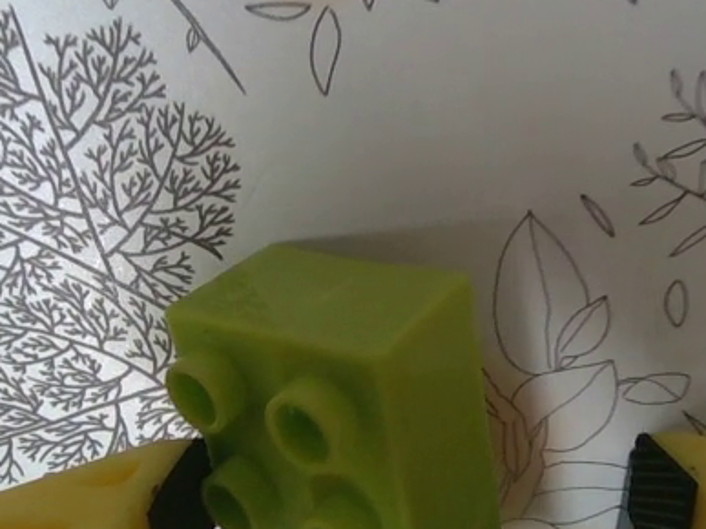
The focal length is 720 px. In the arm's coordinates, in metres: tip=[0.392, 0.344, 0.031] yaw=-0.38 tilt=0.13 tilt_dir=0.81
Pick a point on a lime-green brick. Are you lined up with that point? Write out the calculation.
Lime-green brick: at (347, 455)
Going straight down, the gripper lands at: (424, 469)
Offset right in the image ≈ -0.009 m
Offset up in the image ≈ 0.014 m
Image right, in the arm's axes = (cos(yaw), sin(yaw)) = (cos(-0.38), sin(-0.38)) = (0.929, -0.371)
Image up, in the arm's axes = (-sin(yaw), cos(yaw)) = (0.371, 0.929)
Move = offset right · image right + offset up · image up = -0.009 · (0.929, -0.371) + 0.014 · (0.371, 0.929) = (-0.003, 0.016) m
New position = tip + move = (0.392, 0.344) + (-0.003, 0.016) = (0.389, 0.360) m
Length of the move = √((-0.003)² + 0.016²) = 0.016 m
Lined up (within 0.02 m)? 0.016 < 0.02, so yes
